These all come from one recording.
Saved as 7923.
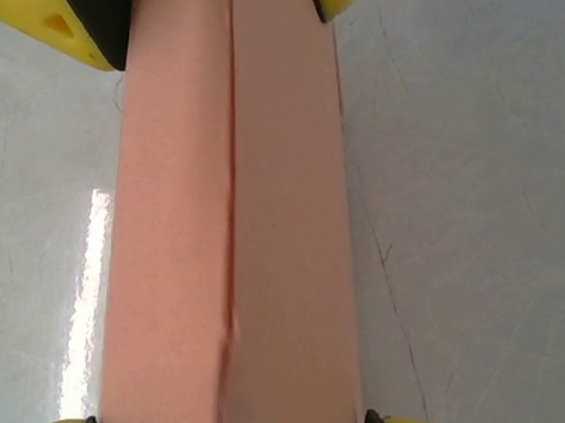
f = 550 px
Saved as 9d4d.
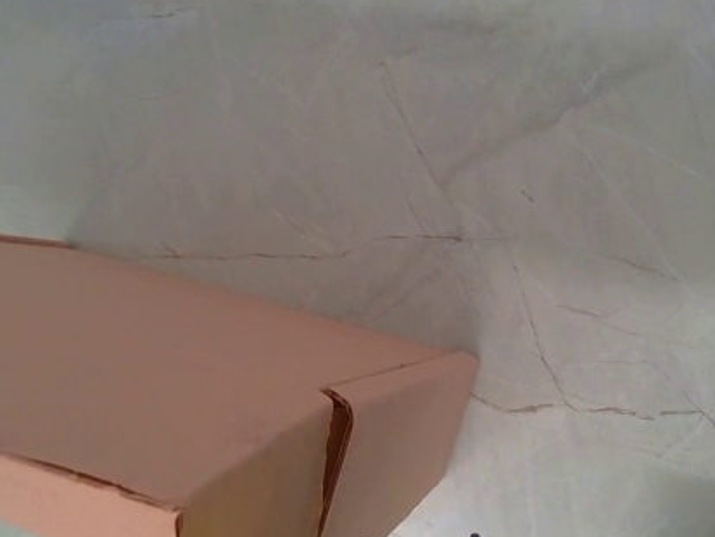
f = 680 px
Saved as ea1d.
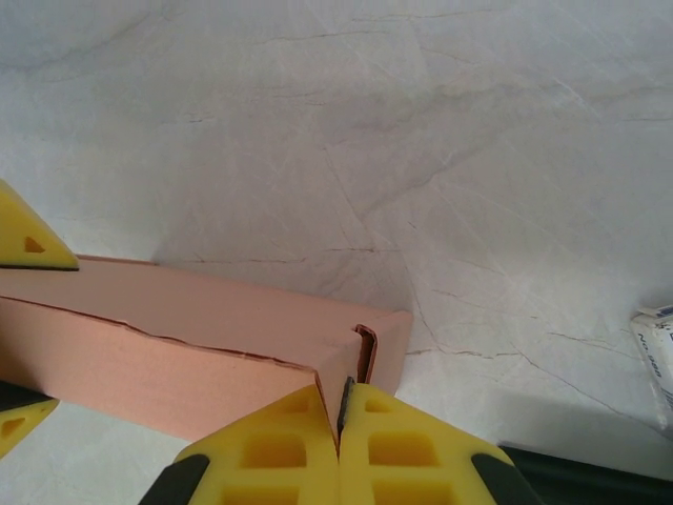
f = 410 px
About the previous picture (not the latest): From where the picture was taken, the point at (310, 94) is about 21.8 centimetres away.
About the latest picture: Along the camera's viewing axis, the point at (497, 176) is 19.0 centimetres out.
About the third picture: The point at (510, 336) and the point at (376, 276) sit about 6.7 centimetres from each other.
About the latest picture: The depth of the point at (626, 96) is 17.7 centimetres.
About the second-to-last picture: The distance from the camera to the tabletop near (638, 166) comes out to 18.3 centimetres.
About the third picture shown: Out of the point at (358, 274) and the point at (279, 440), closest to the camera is the point at (279, 440).
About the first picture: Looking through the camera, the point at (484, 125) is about 21.3 centimetres away.
